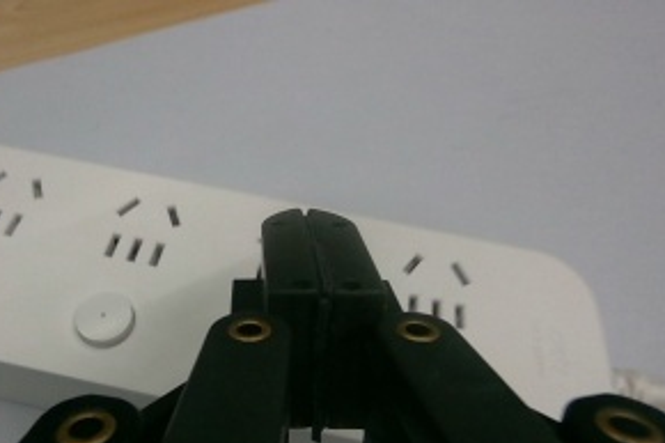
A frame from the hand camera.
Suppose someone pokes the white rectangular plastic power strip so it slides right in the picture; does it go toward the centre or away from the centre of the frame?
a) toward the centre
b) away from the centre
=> a)
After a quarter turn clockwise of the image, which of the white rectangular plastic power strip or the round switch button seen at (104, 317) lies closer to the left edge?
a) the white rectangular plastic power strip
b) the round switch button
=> b)
